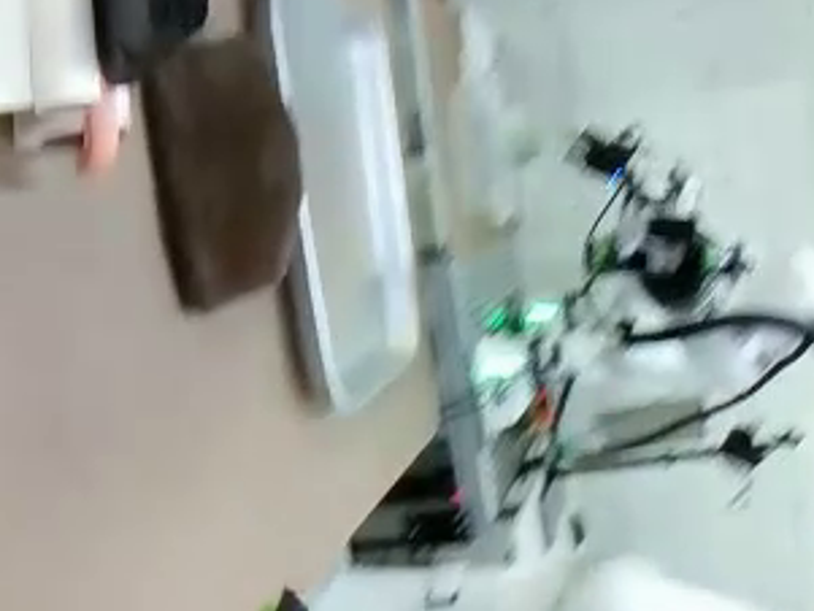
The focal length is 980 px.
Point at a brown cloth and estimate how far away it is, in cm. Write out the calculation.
Pixel: (223, 141)
Opposite edges: (206, 45), (246, 293)
Apparent size = √((246 − 206)² + (293 − 45)²) = 251 px
True size ≈ 16.7 cm
Distance = focal length × true size ÷ apparent size = 980 × 16.7 ÷ 251 = 65.2 cm
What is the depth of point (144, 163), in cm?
54.7
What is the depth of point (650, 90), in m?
4.048
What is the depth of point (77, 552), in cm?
43.7
